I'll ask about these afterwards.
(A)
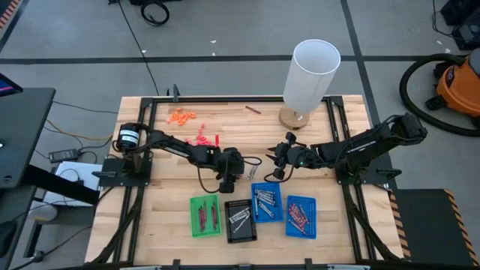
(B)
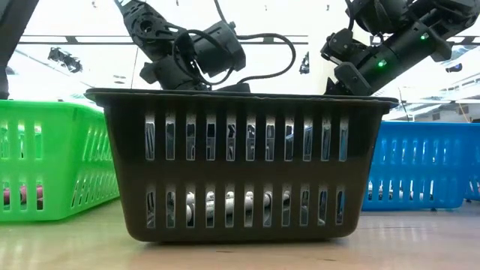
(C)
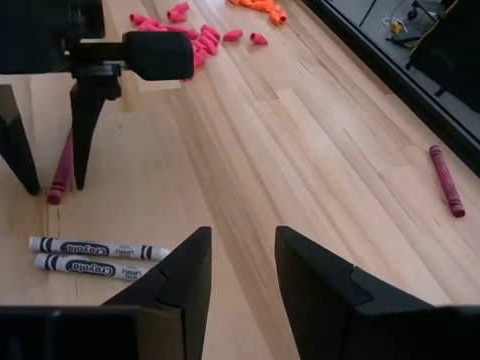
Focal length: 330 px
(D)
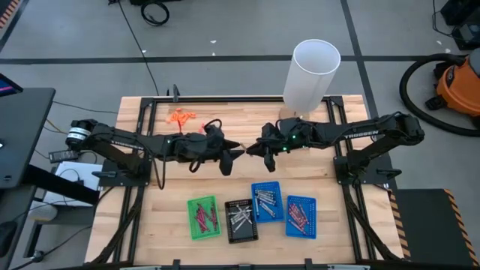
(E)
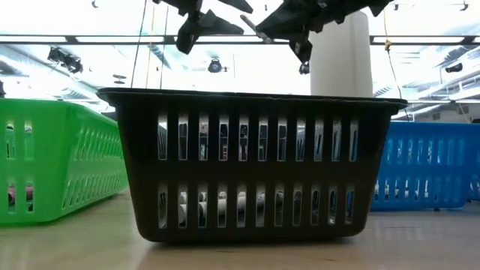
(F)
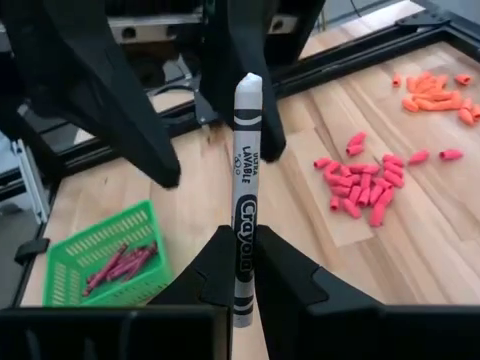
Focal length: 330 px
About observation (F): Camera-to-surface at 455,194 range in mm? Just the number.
362
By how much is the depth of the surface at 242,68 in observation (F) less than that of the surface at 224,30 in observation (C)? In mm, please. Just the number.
279
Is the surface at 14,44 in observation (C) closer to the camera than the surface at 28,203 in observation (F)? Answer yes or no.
yes
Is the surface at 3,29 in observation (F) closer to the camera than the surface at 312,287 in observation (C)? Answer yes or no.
no
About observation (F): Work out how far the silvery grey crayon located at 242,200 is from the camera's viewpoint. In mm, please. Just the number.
97
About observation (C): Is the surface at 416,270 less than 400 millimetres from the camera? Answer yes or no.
yes
